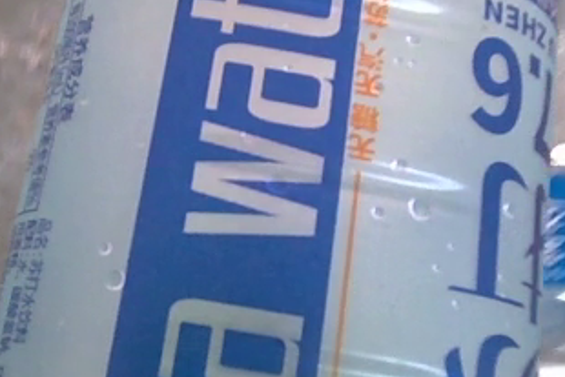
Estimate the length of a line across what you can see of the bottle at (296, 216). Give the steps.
True span ≈ 4.8 cm
Edges: (25, 195), (537, 235)
Span in pixels = √((537 - 25)² + (235 - 195)²) = 514 px
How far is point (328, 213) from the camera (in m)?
0.060
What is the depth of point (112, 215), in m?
0.061
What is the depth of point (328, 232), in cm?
6.0
